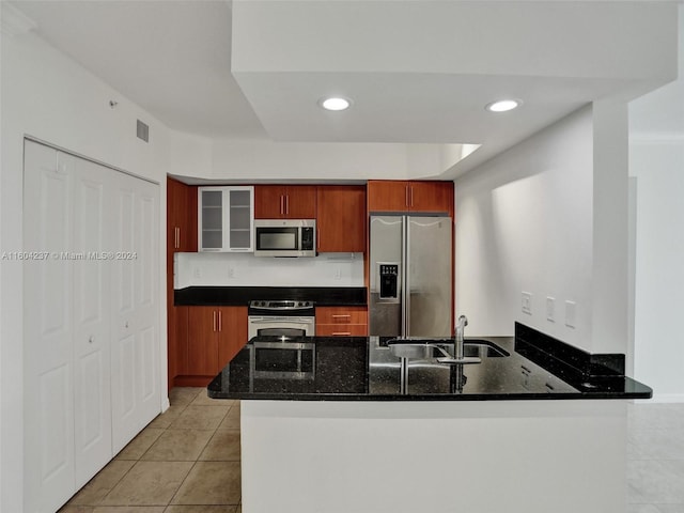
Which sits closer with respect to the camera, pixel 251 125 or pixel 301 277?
pixel 251 125

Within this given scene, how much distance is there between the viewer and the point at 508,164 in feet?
8.92

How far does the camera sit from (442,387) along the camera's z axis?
1.64m

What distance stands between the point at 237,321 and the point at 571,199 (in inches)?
125

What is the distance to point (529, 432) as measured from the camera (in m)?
1.65

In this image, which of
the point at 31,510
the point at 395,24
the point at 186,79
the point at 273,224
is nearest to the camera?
the point at 395,24

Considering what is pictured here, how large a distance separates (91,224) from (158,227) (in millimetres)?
947

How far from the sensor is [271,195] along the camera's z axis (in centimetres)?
433

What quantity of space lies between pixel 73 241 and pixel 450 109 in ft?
7.23

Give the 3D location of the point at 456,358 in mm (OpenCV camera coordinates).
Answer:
(585, 519, 2084)

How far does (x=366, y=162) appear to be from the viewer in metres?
4.09

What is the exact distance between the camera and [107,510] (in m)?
2.26

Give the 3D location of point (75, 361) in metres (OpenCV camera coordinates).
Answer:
(-1.56, 0.61, 2.39)

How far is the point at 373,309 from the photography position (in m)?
3.99

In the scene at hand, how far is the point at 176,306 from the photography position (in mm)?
4113

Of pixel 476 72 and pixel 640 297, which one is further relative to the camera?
pixel 640 297

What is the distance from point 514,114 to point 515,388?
49.8 inches

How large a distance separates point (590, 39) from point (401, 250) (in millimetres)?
2536

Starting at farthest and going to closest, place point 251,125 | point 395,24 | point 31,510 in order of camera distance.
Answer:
point 251,125, point 31,510, point 395,24

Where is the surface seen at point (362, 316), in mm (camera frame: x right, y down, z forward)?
(209, 605, 4102)

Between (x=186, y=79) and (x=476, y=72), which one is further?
(x=186, y=79)

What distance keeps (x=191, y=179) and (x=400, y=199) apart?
6.77 feet

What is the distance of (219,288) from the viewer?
4.68 meters
